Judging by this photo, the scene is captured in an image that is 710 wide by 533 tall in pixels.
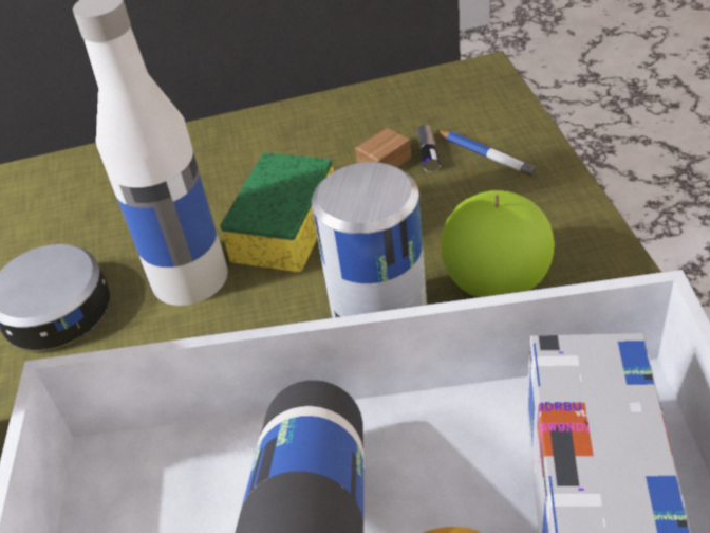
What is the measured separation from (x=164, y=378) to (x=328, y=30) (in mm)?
576

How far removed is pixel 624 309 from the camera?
1.744 feet

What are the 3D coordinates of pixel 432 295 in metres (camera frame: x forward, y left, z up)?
(0.633, -0.056, -0.021)

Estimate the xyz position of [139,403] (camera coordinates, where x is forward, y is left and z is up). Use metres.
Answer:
(0.552, 0.138, -0.088)

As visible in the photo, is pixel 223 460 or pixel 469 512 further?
pixel 223 460

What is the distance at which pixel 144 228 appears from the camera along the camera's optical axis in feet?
1.971

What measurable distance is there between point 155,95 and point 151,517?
26.3 cm

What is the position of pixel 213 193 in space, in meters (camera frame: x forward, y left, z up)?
(0.747, 0.122, 0.063)

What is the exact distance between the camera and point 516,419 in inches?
21.47

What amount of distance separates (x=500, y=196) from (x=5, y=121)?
63.6 centimetres

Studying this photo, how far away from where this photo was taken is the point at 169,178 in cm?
57.5

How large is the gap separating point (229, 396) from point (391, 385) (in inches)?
4.10

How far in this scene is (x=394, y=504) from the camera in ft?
1.677

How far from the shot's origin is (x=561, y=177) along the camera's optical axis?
712 mm

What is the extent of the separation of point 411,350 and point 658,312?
152 millimetres

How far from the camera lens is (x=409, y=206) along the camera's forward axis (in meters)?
0.522

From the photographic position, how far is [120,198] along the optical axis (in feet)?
1.937

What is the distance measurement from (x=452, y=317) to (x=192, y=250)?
0.205 metres

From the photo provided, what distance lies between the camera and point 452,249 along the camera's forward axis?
1.939ft
